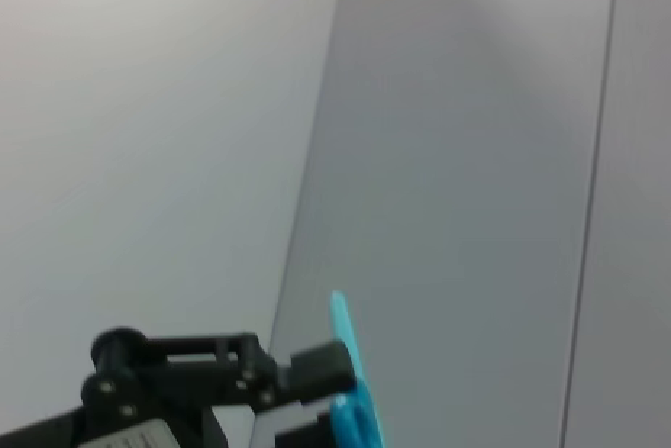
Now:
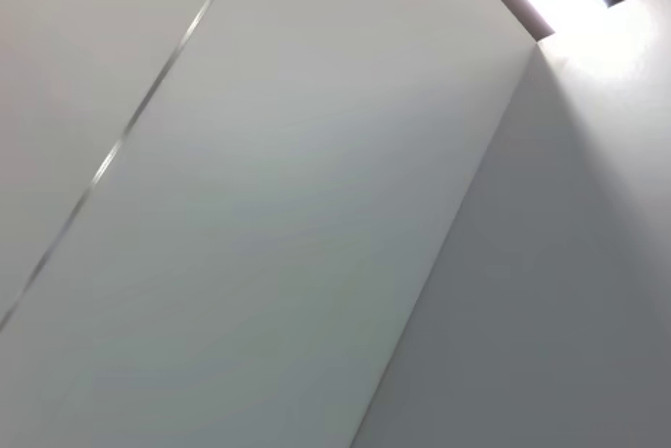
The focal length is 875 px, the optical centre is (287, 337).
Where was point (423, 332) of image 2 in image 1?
[324, 161]
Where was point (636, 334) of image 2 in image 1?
[511, 113]
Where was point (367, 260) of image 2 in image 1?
[253, 103]
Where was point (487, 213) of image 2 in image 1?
[359, 27]
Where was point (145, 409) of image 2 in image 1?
[74, 300]
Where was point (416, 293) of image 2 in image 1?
[310, 124]
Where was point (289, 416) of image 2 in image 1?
[215, 274]
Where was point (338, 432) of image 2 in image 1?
[266, 277]
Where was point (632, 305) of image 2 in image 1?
[503, 85]
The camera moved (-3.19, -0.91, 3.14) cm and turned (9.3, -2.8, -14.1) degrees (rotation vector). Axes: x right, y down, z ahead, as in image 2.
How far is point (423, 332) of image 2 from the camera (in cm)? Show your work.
Same point in image 1: (324, 161)
Lens distortion: small
With the camera's turn undone = (324, 161) rotated by (-9.3, 2.8, 14.1) degrees = (390, 323)
Parallax in x = 390 − 423 = -33 px
Pixels from centre = 390 − 287 = 103 px
Depth = (focal length × move right − pixels from centre × move ahead) / parallax = (875 × (-3.19) − 103 × 3.14) / (-33) = (-2791.25 − 323.42) / (-33) = -3114.67 / (-33) = 94.4 cm
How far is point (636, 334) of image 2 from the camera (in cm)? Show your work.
Same point in image 1: (511, 113)
Lens distortion: small
With the camera's turn undone = (511, 113) rotated by (-9.3, 2.8, 14.1) degrees = (582, 321)
Parallax in x = 582 − 636 = -54 px
Pixels from centre = 582 − 287 = 295 px
Depth = (focal length × move right − pixels from centre × move ahead) / parallax = (875 × (-3.19) − 295 × 3.14) / (-54) = (-2791.25 − 926.3) / (-54) = -3717.55 / (-54) = 68.8 cm
